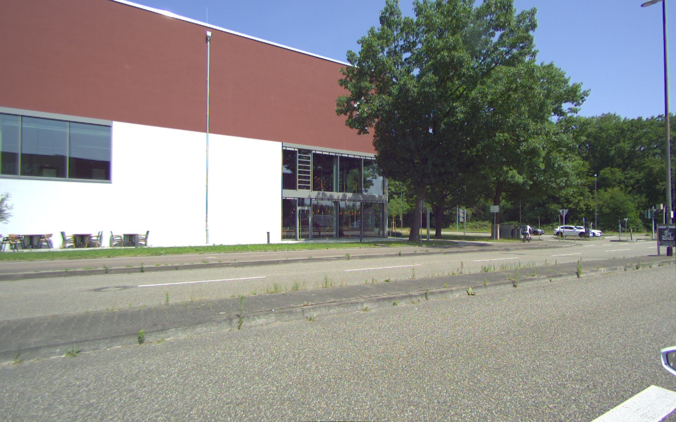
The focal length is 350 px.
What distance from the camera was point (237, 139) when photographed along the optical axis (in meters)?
24.5

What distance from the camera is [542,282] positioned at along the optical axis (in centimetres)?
760

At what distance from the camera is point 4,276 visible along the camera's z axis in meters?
9.69

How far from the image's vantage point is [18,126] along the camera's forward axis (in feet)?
60.9

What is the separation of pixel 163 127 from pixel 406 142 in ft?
50.6

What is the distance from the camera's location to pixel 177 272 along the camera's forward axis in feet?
34.3

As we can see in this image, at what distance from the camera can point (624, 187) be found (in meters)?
62.9

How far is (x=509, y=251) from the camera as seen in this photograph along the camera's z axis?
58.9 feet

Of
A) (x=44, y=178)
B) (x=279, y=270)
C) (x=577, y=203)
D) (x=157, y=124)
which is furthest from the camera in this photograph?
(x=577, y=203)

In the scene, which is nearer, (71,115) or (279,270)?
(279,270)

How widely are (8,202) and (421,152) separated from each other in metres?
23.0

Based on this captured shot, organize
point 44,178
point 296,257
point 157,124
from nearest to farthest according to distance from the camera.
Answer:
point 296,257, point 44,178, point 157,124

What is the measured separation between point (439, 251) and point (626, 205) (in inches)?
2524

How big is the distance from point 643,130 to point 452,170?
2893 inches

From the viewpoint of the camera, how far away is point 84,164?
116 ft

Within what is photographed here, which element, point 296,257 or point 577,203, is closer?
point 296,257

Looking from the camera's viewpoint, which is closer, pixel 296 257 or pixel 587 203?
pixel 296 257

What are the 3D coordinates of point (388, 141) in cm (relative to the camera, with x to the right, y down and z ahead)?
(305, -437, 2200)

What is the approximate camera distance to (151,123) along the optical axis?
21.8 meters

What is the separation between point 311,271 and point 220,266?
3.75 meters

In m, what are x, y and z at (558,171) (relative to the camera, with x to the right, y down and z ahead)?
(24.47, -4.52, 38.88)

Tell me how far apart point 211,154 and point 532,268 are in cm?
2084

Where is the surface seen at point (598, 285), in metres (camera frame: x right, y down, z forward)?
(5.64, 1.50, 7.57)
